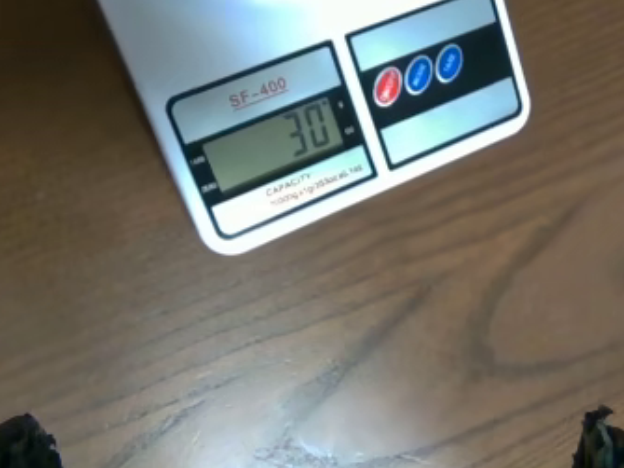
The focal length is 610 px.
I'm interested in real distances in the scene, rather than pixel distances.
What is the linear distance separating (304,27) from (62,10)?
0.295 ft

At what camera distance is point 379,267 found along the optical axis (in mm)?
260

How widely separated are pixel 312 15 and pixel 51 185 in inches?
4.56

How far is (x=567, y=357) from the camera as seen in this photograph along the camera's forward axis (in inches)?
11.19

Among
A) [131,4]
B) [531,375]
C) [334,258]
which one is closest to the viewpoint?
[131,4]

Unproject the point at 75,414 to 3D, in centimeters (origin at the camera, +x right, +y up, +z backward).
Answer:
(-9.0, -6.9, -22.9)

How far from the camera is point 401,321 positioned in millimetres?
262

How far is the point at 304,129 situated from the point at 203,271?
68mm

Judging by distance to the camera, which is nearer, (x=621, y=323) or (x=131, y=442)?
(x=131, y=442)

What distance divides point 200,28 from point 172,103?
0.03m

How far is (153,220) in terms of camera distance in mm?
236

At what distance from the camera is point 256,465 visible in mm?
247

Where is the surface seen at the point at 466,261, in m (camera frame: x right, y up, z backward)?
(0.069, -0.013, -0.270)

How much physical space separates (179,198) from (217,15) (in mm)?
69

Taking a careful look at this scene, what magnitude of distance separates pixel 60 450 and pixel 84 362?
34mm

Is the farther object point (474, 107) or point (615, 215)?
point (615, 215)

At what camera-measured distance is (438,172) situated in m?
0.27

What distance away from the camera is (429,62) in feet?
0.80

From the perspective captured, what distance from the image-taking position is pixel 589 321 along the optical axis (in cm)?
28.7

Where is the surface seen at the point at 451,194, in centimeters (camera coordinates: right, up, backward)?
(6.2, 1.7, -26.8)

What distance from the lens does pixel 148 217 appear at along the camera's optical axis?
0.771ft

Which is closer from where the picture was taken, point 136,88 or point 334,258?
point 136,88

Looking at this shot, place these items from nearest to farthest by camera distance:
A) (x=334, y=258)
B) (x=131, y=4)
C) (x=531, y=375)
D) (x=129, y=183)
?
(x=131, y=4) < (x=129, y=183) < (x=334, y=258) < (x=531, y=375)
